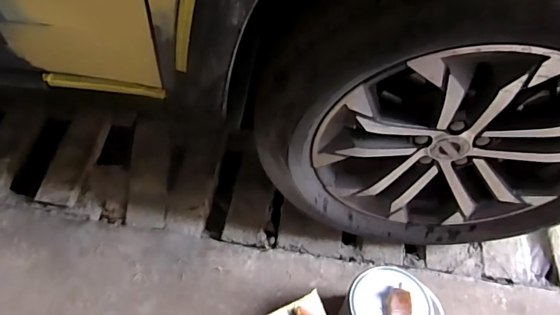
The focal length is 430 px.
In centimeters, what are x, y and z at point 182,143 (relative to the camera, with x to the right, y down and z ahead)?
(-29.7, -4.1, 130.7)

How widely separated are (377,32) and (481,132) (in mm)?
322

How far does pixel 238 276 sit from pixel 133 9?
24.98 inches

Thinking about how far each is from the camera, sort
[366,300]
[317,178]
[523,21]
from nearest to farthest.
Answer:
[523,21], [366,300], [317,178]

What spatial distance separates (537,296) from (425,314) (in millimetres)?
407

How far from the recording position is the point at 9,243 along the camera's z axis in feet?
3.487

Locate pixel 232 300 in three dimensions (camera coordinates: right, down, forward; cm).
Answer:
(-11.1, 33.2, 99.2)

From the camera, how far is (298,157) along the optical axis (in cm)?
87.3

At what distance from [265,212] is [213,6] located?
724 millimetres

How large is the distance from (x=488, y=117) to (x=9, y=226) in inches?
45.15

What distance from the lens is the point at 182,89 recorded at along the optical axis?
0.766m

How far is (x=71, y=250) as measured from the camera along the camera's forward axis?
105.8 cm

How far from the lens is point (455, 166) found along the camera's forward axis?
2.989 feet

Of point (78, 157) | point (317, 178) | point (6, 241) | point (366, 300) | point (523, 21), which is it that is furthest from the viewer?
point (78, 157)

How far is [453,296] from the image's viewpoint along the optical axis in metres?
1.013

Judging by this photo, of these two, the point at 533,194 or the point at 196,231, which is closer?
the point at 533,194

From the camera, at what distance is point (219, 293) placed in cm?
99.2

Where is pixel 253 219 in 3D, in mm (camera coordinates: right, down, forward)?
(-75, 173, 1197)

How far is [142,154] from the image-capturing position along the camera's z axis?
1297 mm

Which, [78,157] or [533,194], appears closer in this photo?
[533,194]

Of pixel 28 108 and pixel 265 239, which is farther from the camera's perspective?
pixel 28 108

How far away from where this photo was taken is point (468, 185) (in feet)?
3.106

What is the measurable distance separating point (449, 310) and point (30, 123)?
4.138 feet
